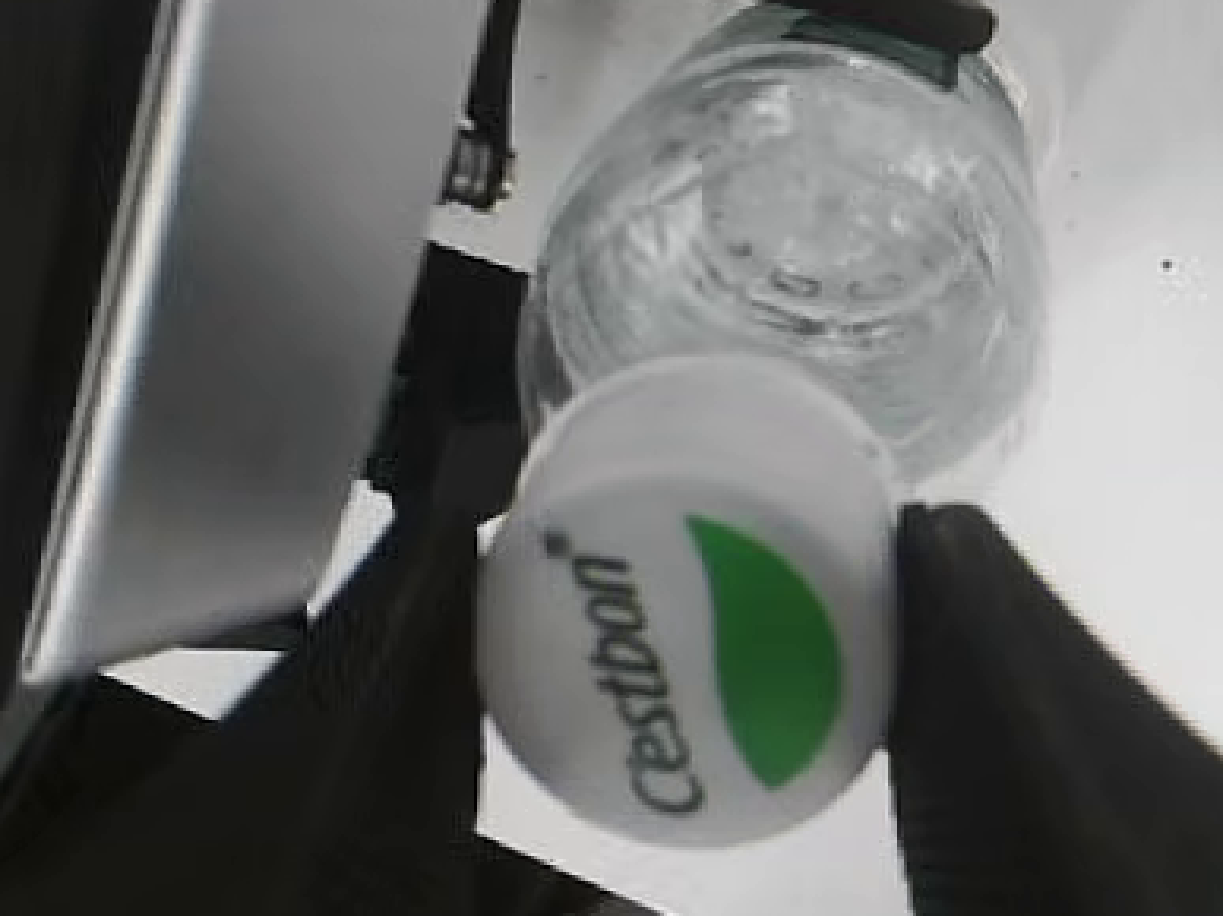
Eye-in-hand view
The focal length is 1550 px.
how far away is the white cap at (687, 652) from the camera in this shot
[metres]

0.106 metres

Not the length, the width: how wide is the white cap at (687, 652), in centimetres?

2.9 centimetres

